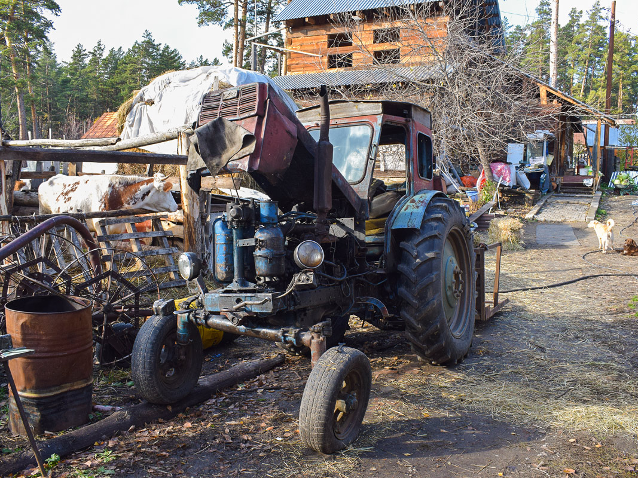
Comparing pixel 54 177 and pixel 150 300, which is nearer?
pixel 150 300

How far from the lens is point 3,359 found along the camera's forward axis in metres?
2.91

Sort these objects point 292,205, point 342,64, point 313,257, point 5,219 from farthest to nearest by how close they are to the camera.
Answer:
1. point 342,64
2. point 5,219
3. point 292,205
4. point 313,257

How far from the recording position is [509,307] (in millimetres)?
7323

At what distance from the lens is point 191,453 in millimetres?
3316

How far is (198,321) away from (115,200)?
523 centimetres

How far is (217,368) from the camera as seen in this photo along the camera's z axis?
16.6 ft

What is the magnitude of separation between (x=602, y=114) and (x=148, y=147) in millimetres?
15523

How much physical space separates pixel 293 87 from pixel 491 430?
17.9 m

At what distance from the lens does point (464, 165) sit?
19.4 metres

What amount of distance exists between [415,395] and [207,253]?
4579 millimetres

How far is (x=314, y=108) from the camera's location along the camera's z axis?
5254 mm

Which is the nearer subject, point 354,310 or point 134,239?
point 354,310

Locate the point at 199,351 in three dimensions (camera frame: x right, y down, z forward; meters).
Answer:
(-0.99, 0.93, 4.26)

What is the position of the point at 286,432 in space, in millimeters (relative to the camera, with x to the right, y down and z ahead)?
(-230, 1348, 3605)

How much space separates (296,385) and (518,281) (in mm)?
5950

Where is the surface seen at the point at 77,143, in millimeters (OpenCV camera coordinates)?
(-3697, -1459, 7836)

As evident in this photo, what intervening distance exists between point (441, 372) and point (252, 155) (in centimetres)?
280

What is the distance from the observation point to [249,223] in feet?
12.6

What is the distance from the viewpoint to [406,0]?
61.4 feet

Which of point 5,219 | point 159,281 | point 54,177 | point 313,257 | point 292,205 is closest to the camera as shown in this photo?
point 313,257

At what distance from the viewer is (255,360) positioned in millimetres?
5076

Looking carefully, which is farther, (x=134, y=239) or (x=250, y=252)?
(x=134, y=239)
